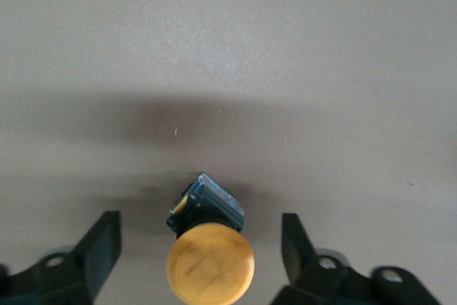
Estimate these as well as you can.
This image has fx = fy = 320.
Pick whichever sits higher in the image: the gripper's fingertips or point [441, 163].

point [441, 163]

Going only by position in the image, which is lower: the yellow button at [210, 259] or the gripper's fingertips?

the yellow button at [210, 259]

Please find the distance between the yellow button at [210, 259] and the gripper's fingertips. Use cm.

3.1 centimeters

